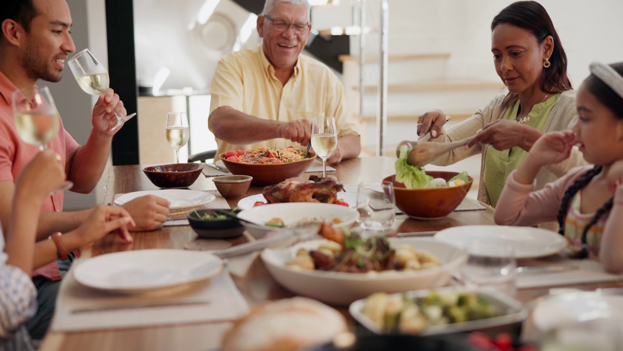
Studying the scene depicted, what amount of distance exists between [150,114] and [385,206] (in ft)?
14.3

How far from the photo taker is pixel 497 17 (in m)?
2.18

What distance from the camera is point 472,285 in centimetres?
100

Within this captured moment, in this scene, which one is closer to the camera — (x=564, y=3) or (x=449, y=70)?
(x=564, y=3)

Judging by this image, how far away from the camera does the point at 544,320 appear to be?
34.4 inches

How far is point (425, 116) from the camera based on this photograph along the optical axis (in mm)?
2297

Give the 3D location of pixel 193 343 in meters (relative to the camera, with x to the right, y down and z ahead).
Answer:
(-0.17, 0.25, 0.87)

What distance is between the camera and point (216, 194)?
6.61ft

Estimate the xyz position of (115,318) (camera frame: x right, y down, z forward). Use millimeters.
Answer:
(-312, 226, 943)

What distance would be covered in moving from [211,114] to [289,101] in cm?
45

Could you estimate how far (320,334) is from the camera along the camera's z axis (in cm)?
74

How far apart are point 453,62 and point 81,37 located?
3.11m

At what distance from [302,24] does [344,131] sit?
0.59 metres

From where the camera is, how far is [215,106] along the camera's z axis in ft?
9.87

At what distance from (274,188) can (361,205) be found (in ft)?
1.10

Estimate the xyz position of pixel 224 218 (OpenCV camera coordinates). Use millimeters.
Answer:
(-217, 106, 1486)

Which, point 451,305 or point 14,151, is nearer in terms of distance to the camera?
point 451,305

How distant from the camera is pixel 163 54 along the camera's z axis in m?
6.12

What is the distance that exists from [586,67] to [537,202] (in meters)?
2.28

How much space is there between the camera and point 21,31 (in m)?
1.94

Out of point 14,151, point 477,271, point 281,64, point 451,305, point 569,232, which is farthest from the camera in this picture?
point 281,64

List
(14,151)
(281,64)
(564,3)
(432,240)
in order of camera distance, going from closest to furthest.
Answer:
(432,240) → (14,151) → (281,64) → (564,3)

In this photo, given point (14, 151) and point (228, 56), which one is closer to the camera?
point (14, 151)
